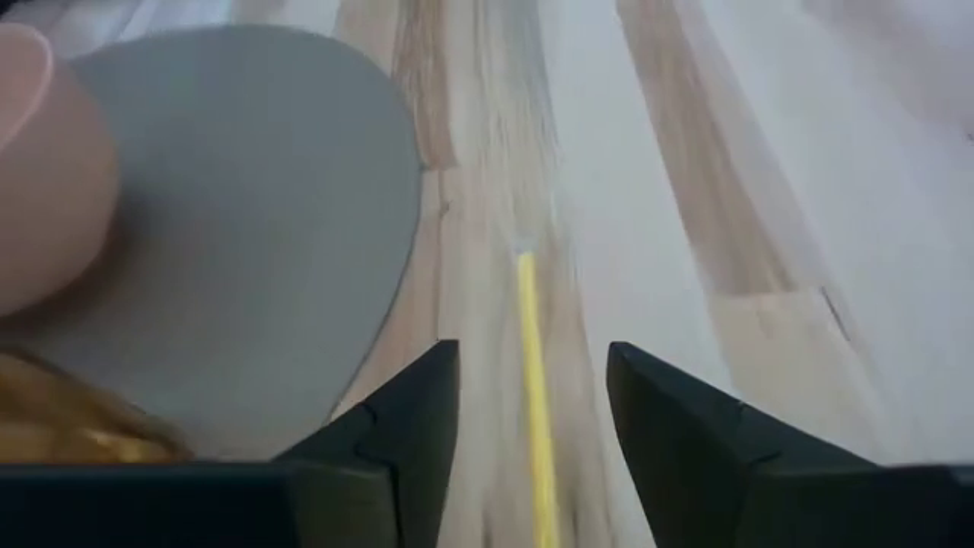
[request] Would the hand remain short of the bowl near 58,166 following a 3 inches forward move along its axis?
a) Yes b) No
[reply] a
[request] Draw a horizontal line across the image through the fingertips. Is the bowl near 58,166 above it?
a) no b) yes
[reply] b
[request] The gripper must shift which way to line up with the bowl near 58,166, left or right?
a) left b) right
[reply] a
